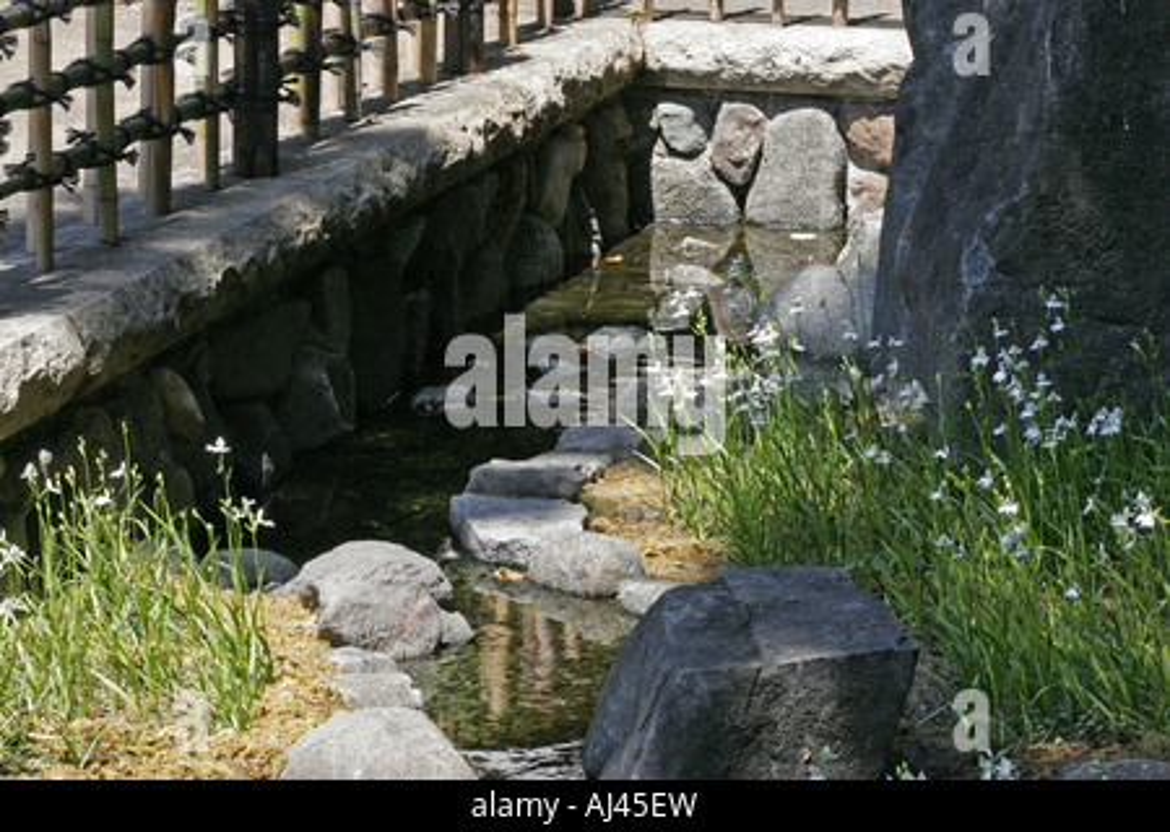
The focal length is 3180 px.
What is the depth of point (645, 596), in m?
8.98
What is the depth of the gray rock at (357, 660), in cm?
796.6
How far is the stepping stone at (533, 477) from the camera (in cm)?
1044.1
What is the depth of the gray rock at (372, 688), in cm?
758.4
